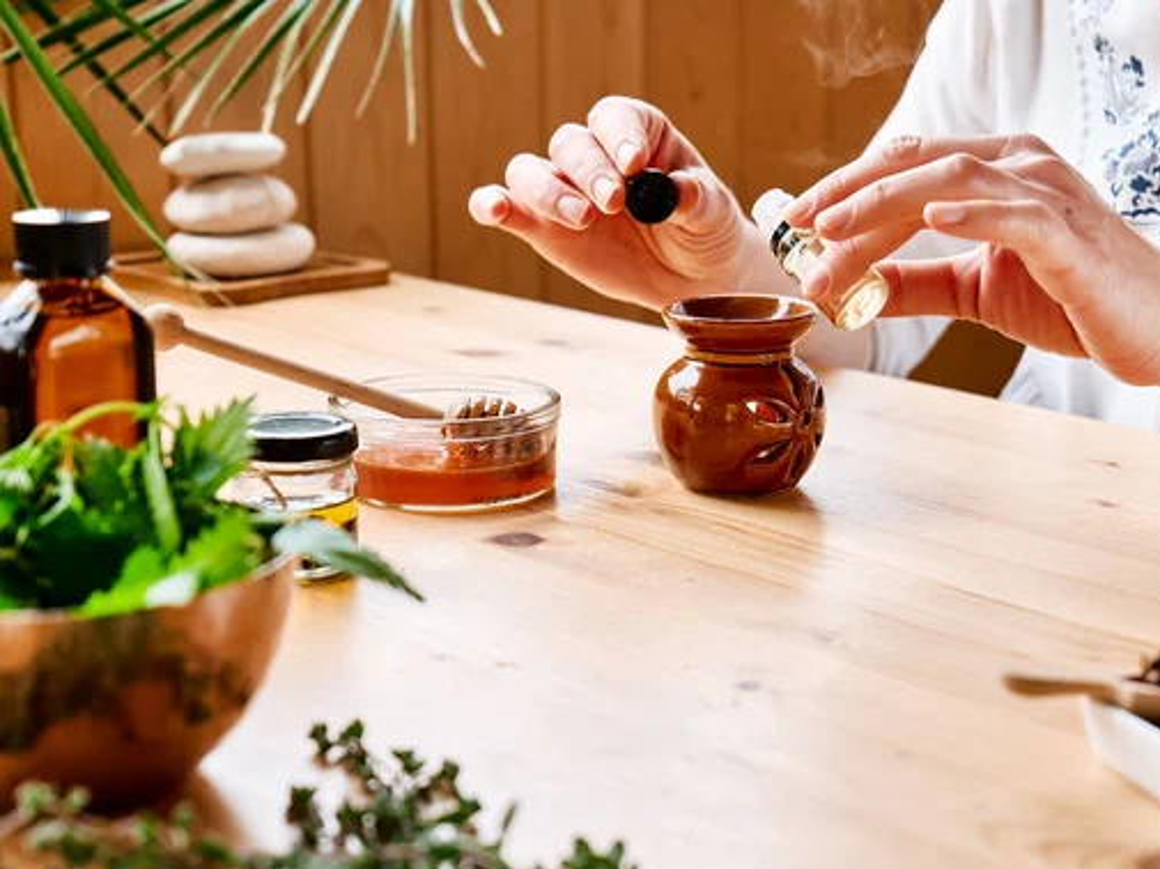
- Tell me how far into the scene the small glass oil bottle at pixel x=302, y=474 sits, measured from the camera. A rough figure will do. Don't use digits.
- eight hundred seventy-seven millimetres
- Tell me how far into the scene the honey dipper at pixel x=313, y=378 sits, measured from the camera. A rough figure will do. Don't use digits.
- nine hundred fifty-four millimetres
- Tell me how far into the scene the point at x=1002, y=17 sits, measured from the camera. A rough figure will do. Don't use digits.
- one thousand three hundred six millimetres
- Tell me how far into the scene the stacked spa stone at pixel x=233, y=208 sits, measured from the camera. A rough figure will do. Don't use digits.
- one thousand four hundred one millimetres
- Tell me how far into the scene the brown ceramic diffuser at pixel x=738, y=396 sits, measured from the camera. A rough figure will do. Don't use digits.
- nine hundred fifty-five millimetres
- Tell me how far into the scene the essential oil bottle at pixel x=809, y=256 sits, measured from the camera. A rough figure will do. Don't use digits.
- nine hundred seventy-six millimetres
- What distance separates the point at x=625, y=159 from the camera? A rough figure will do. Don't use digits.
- one thousand forty-four millimetres
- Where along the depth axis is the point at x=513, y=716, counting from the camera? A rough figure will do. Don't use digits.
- seven hundred seventy-one millimetres
